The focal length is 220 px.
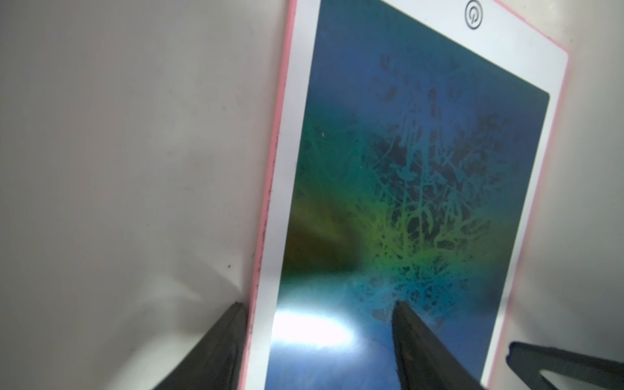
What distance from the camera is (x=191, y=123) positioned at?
0.263 feet

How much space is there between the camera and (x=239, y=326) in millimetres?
86

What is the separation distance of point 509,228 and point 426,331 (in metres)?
0.12

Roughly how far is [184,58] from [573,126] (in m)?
0.22

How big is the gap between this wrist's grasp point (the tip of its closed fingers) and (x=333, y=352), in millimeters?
29

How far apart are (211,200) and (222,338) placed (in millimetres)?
46

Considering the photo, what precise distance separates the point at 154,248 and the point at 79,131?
4.3 cm

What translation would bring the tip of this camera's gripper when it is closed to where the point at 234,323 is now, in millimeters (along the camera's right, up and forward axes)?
(-30, 5, -13)

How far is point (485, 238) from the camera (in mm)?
136

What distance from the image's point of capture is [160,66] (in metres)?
0.07

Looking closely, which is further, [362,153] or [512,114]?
[512,114]

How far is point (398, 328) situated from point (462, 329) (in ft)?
0.28

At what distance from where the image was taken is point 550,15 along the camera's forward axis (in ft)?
0.43

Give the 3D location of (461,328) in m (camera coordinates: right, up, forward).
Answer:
(0.094, -0.082, 0.140)

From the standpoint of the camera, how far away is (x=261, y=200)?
0.10m

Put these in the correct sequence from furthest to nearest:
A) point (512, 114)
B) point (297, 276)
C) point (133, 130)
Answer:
point (512, 114) > point (297, 276) > point (133, 130)

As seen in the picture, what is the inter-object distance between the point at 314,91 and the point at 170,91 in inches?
2.07

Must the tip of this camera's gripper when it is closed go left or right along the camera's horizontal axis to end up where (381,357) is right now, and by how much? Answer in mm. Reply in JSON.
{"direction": "right", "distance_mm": 37}

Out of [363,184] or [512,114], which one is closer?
[363,184]

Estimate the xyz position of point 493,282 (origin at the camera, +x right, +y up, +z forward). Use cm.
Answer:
(11.9, -5.6, 14.6)

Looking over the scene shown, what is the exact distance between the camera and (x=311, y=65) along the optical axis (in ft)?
0.29

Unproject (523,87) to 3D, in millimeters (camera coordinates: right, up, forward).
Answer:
(125, 59, 131)

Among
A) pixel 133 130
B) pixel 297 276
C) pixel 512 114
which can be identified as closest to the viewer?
pixel 133 130

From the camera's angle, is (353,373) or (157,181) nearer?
(157,181)

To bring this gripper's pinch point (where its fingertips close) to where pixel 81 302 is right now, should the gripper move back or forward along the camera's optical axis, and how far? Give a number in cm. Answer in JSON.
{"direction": "back", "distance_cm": 1.9}

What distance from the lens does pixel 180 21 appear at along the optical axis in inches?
2.93

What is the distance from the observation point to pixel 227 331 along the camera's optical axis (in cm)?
7.6
